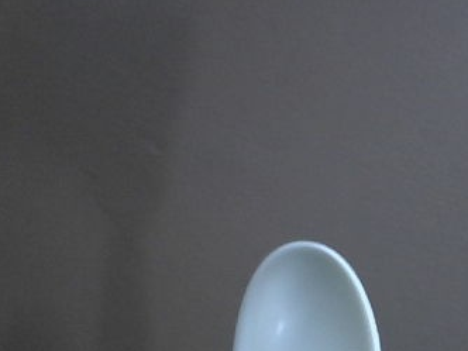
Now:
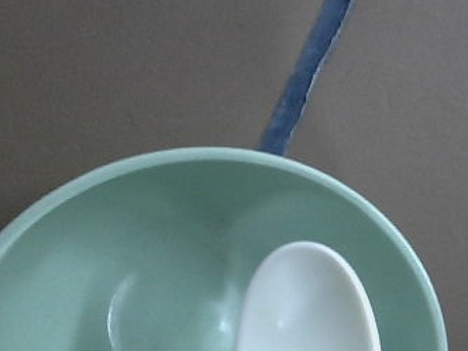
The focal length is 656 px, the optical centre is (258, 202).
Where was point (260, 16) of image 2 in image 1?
out of view
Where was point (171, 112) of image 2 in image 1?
out of view
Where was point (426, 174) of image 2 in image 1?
out of view
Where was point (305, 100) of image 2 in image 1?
out of view
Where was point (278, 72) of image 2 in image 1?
out of view
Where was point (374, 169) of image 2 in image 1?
out of view
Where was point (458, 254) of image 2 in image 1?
out of view
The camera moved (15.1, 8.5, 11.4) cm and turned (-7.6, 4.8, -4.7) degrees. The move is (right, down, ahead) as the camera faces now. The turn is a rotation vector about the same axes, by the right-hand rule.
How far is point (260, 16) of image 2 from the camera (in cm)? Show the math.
Match in image 1: out of view, so can't triangulate
Depth by eye ≈ 20.8 cm
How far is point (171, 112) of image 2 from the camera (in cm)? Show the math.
Match in image 1: out of view, so can't triangulate
Depth by eye ≈ 20.9 cm
